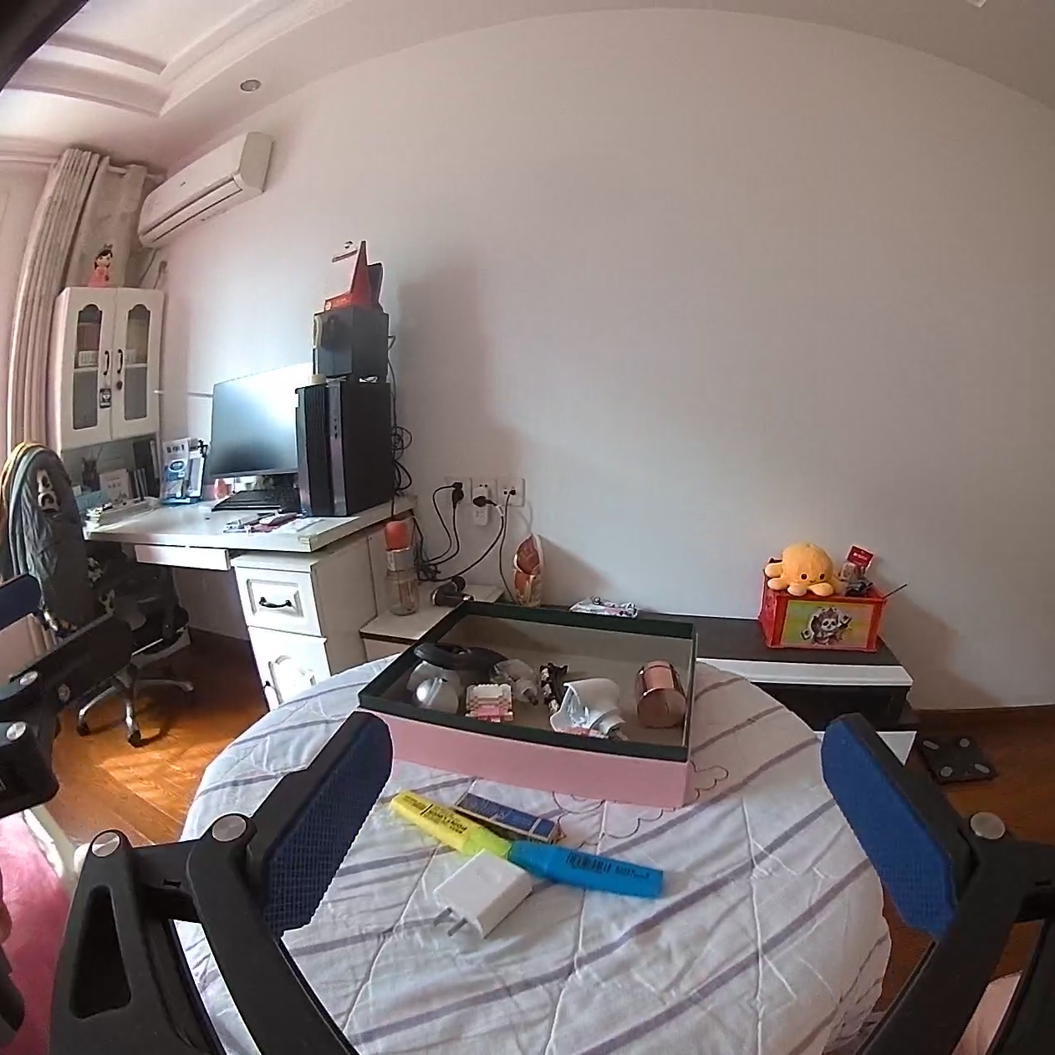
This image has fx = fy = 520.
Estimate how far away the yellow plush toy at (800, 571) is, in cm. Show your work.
Physical size ≈ 14.2 cm
Edge pixels: (800, 542), (800, 596)
Size in the image = 596 - 542 = 54 px
Depth = focal length × physical size / size in the image = 520 × 14.2 / 54 = 136.7 cm
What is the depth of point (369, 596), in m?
1.345
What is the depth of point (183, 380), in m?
1.598
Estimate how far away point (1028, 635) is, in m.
1.408
